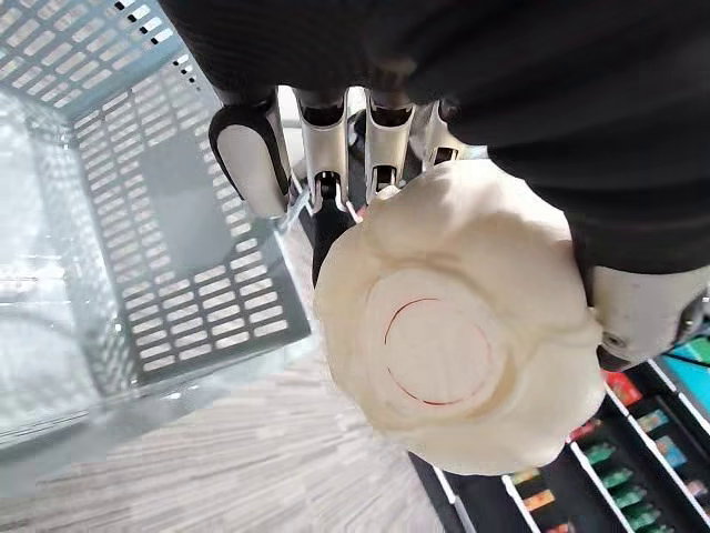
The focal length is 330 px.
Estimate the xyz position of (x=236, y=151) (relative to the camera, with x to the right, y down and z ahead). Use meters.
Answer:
(-0.037, -0.037, 0.098)

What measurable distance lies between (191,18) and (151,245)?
0.286 meters

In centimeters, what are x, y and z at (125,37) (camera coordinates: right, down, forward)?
(-20.7, -20.8, 28.9)

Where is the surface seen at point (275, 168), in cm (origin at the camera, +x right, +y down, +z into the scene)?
(-2.9, -3.5, 10.8)

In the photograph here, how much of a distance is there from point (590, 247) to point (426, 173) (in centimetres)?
4.9

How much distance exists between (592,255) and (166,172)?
33.8 centimetres

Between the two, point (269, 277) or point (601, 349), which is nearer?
point (601, 349)

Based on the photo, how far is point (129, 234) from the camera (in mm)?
305

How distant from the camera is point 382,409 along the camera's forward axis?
0.342 feet

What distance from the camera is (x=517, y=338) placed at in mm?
84

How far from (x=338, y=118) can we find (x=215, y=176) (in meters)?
0.216

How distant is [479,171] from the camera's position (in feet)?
0.303

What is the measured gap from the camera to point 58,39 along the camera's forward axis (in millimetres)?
263

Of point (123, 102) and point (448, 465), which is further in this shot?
point (123, 102)

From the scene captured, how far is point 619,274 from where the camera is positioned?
6.5cm

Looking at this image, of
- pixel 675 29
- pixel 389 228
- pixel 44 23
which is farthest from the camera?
pixel 44 23

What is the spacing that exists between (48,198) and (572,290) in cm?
38.2

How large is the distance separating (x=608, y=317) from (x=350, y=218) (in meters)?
0.100

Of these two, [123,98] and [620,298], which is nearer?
[620,298]

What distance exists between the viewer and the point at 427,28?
0.161 ft

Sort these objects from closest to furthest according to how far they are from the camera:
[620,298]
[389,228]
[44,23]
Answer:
1. [620,298]
2. [389,228]
3. [44,23]

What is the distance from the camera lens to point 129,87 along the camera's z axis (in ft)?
1.037

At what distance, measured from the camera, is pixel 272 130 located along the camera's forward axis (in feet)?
0.315
